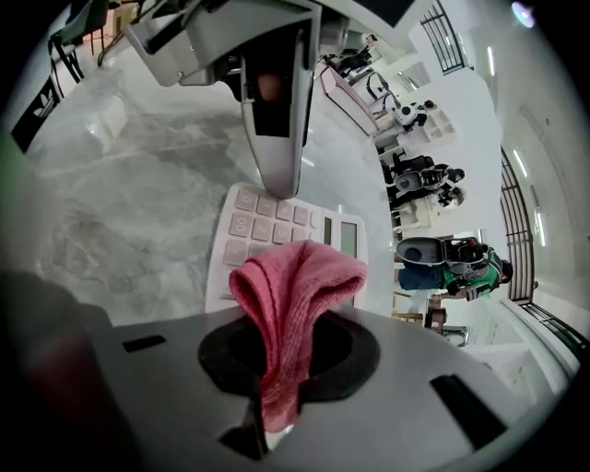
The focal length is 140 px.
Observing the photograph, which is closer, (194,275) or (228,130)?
(194,275)

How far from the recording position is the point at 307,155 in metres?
0.19

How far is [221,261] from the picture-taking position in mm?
95

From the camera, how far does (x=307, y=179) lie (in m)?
0.18

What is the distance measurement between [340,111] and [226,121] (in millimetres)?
340

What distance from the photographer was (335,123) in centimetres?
26.4

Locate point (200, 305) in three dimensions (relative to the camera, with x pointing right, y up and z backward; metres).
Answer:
(-0.070, -0.057, -0.085)

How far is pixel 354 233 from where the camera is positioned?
6.16 inches

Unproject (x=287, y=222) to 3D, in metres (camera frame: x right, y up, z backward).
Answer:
(-0.006, 0.006, -0.110)

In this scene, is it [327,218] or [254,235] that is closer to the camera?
[254,235]

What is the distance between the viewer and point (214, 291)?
8.9 cm

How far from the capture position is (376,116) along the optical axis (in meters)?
2.41

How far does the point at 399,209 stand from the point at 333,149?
2.96 meters

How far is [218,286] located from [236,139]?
142 millimetres

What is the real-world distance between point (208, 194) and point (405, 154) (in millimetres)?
3562

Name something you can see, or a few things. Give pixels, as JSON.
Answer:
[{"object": "red cloth", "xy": [289, 286]}]

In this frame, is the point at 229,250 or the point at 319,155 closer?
the point at 229,250

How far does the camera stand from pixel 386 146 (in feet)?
8.82
